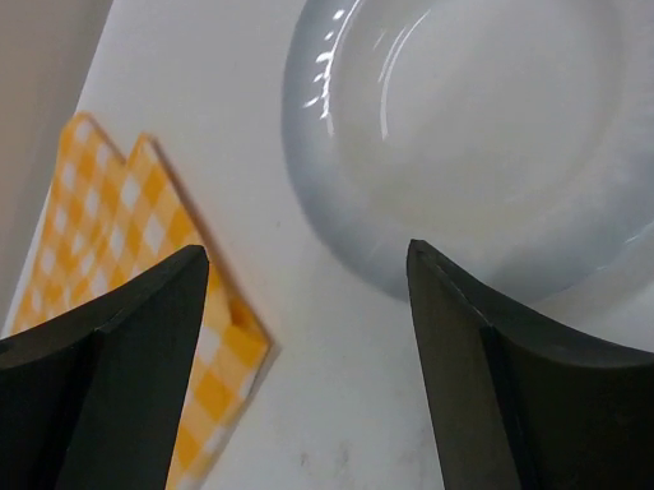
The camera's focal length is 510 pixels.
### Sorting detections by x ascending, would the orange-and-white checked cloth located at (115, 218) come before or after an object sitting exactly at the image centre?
before

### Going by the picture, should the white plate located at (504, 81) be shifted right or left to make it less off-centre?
left

